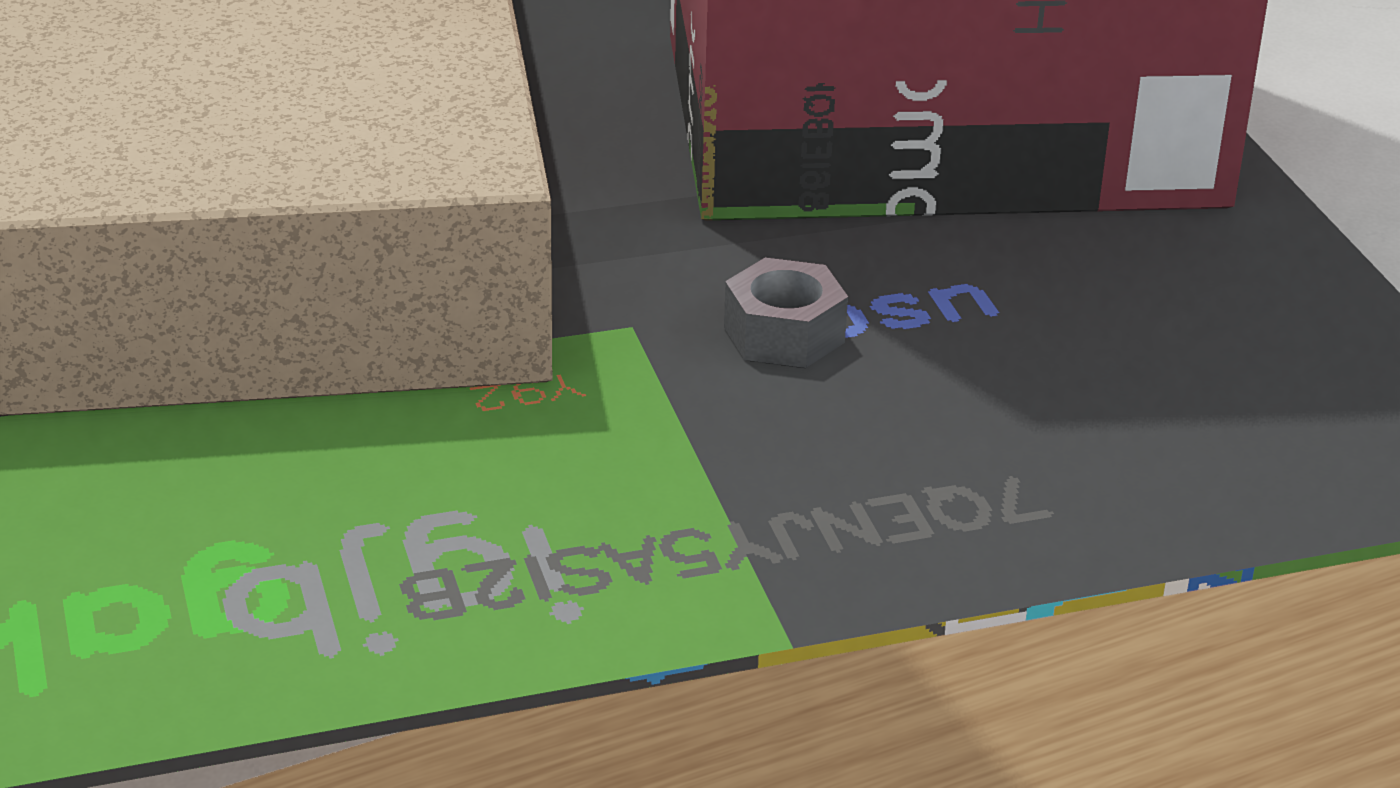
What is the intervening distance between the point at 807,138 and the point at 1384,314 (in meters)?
0.093

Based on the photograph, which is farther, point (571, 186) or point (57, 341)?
point (571, 186)

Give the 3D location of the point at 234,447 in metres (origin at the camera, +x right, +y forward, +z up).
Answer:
(-0.065, 0.363, -0.008)

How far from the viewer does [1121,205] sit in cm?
42.2

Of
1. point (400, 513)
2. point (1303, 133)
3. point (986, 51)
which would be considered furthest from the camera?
point (1303, 133)

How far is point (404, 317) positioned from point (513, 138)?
30 mm

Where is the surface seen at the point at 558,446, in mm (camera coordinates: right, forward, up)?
(-20, 366, -7)

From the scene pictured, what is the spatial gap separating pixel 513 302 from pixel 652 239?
0.049m

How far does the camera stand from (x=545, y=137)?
0.439m

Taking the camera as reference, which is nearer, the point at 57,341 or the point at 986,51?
the point at 57,341

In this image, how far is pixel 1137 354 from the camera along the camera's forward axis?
389mm

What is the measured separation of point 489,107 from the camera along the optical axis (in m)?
0.381

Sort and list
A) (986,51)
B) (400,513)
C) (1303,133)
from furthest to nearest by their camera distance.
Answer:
(1303,133) → (986,51) → (400,513)

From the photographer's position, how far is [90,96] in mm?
380

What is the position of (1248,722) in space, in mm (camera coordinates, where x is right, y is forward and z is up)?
(369, 1743, -221)

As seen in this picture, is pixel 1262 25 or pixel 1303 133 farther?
pixel 1303 133

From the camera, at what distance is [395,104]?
381 millimetres

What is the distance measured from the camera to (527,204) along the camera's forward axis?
0.360 meters

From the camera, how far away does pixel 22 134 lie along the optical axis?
37.0 centimetres

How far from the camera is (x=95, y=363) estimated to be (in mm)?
365

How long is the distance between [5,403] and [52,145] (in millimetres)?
37

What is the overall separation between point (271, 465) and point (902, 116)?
4.60 inches

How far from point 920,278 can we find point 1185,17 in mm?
58
